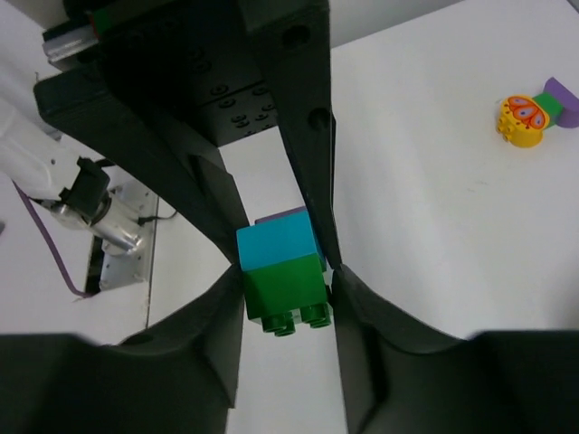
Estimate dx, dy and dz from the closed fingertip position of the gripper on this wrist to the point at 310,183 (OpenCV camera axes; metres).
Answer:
(0.009, -0.037, -0.009)

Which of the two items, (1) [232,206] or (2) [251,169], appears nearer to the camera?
(1) [232,206]

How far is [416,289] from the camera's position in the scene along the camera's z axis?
40.5 cm

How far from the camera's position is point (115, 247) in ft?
1.836

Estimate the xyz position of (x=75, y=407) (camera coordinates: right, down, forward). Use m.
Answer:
(-0.022, 0.019, 0.035)

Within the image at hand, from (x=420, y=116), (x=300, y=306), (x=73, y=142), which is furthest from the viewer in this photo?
(x=73, y=142)

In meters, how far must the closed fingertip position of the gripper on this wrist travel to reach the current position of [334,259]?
0.029

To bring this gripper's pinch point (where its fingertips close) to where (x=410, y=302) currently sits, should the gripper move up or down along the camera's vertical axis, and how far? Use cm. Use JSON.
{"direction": "down", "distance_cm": 7.1}

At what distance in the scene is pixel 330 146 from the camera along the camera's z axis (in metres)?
0.132

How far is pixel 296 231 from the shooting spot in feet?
0.476

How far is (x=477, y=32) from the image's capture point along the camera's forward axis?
1.805 ft

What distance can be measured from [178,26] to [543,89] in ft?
1.761

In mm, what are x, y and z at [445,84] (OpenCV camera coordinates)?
(225, -200, 524)

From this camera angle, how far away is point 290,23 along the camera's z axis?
0.090 meters

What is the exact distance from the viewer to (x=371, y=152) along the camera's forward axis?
51.1cm

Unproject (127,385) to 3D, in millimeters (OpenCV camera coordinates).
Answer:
(-22, 22, 46)

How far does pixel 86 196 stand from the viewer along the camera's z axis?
459mm

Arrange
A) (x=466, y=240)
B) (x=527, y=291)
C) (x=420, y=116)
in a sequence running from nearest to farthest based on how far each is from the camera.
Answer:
1. (x=527, y=291)
2. (x=466, y=240)
3. (x=420, y=116)

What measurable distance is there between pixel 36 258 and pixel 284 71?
2.315ft

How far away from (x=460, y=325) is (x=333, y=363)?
143mm

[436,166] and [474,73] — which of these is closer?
[436,166]

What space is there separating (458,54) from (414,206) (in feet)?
0.891

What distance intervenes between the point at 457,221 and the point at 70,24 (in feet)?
1.384

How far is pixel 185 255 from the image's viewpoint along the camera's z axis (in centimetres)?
53.2

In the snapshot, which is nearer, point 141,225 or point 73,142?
point 141,225

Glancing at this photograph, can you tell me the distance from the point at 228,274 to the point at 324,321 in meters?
0.042

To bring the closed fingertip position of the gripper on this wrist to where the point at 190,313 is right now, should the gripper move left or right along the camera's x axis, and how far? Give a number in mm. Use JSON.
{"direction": "left", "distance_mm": 25}
